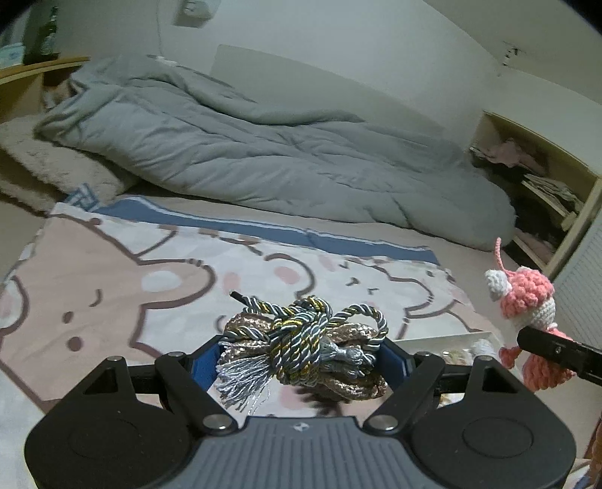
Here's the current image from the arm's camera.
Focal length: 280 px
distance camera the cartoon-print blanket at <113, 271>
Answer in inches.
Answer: 15.0
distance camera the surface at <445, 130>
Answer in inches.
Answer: 48.6
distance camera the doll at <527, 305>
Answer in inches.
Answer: 6.2
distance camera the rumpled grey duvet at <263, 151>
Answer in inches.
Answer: 28.6
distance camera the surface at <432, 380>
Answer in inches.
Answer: 3.1
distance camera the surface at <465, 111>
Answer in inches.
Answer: 45.5
